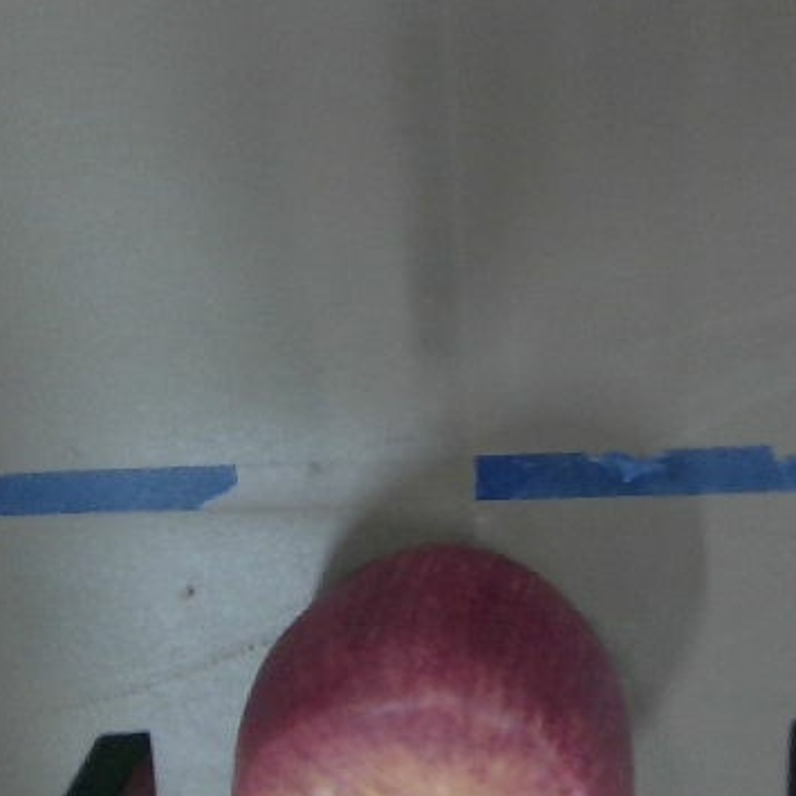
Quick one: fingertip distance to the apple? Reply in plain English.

Around 6 mm, I'd say.

